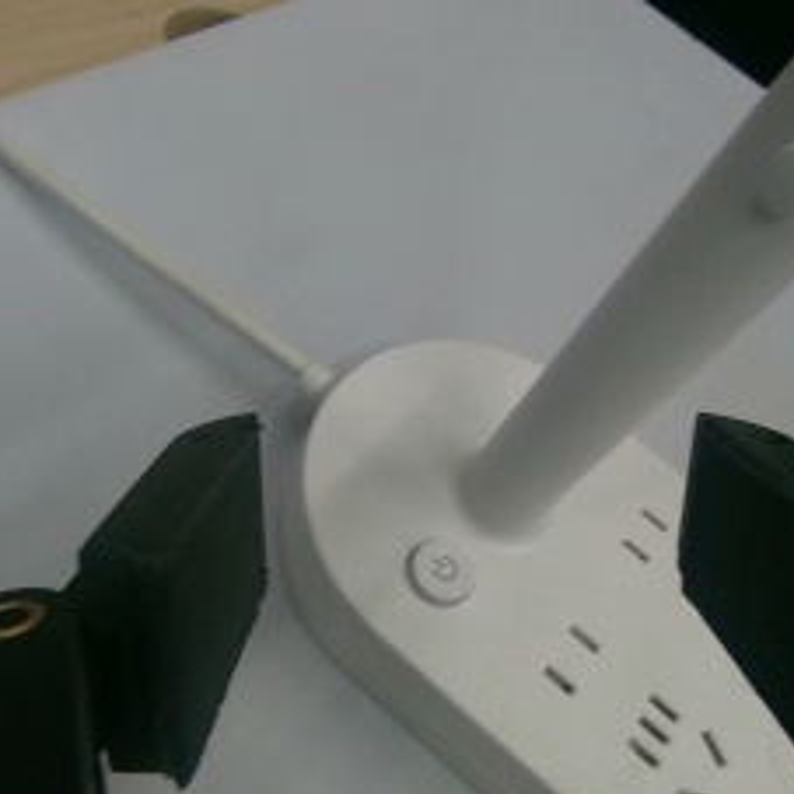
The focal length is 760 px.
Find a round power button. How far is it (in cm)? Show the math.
Position in the image: (442, 571)
Edges: (407, 573), (473, 573)
Apparent size = 473 - 407 = 66 px
Real size ≈ 1.6 cm
Depth = focal length * real size / apparent size = 760 * 1.6 / 66 = 18.4 cm
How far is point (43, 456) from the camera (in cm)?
19.1
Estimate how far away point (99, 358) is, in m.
0.211
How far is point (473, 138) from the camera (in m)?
0.325
